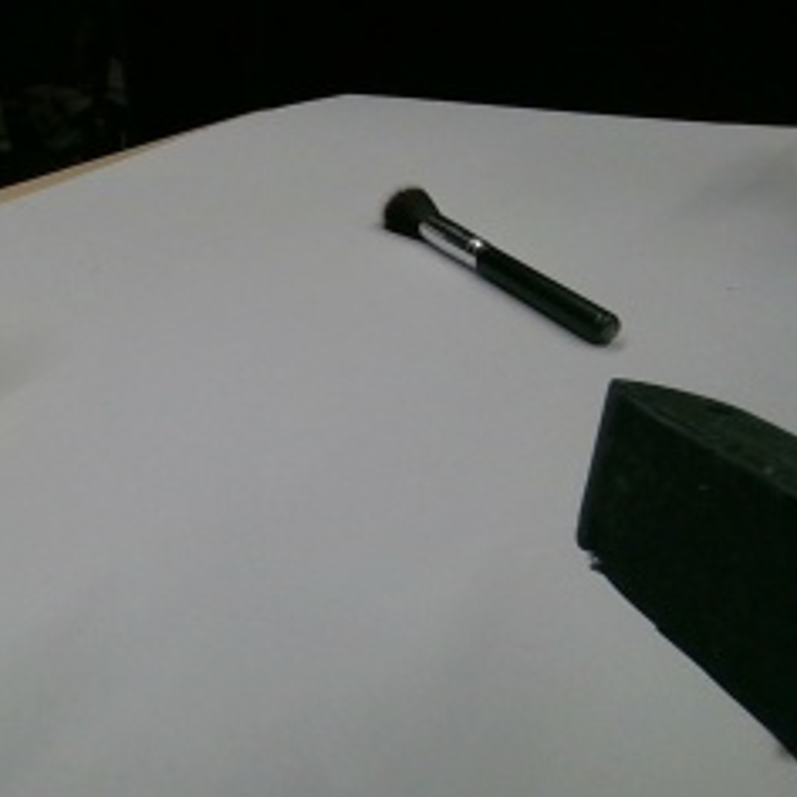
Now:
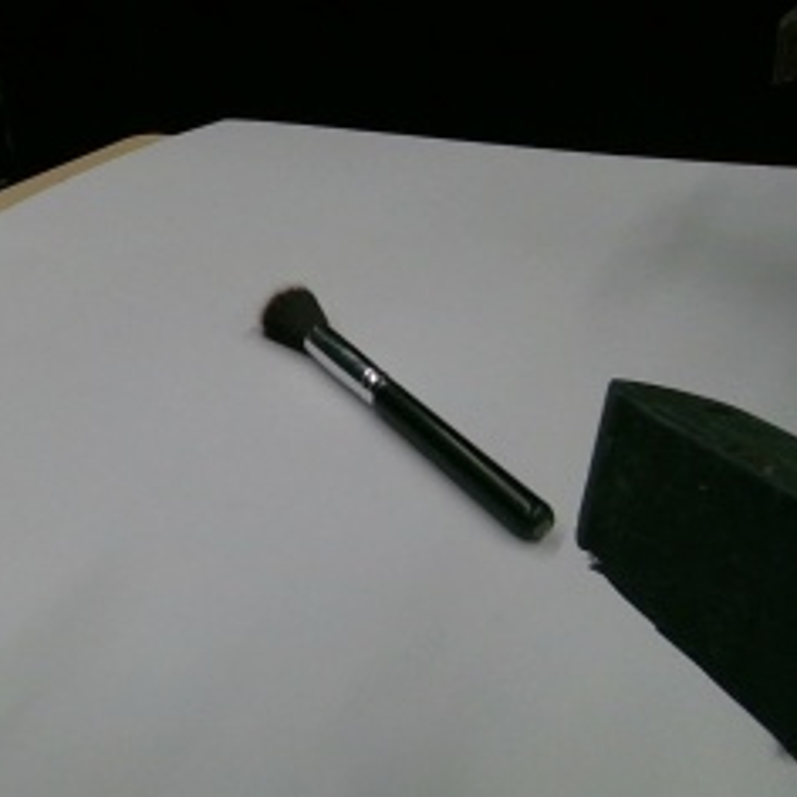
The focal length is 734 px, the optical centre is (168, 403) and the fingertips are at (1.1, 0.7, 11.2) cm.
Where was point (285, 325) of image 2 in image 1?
[403, 215]
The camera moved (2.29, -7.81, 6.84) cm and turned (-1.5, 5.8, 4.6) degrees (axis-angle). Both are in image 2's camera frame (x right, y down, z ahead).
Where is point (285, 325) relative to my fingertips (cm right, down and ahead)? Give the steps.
In image 1: (403, 215)
Lens distortion: small
Without the rotation = (403, 215) rotated by (1.5, -5.8, -4.6) degrees = (309, 184)
Shift in y = 184 - 325 = -141 px
Pixels from centre = 184 - 403 = -219 px
Depth = (focal length × move down - pixels from centre × move ahead) / shift = (734 × (-7.81) - (-219) × 6.84) / (-141) = (-5732.54 - (-1497.96)) / (-141) = -4234.58 / (-141) = 30.0 cm
Right of the camera = (x - centre x) × depth / focal length = (285 - 168) × 30.0 / 734 = 4.8 cm
Down from the camera = (y - centre y) × depth / focal length = (325 - 403) × 30.0 / 734 = -3.2 cm
From the fingertips = (right, down, depth) - fingertips = (4.8, -3.2, 30.0) - (1.1, 0.7, 11.2) = (3.7, -3.9, 18.8) cm
Between the fingers? no
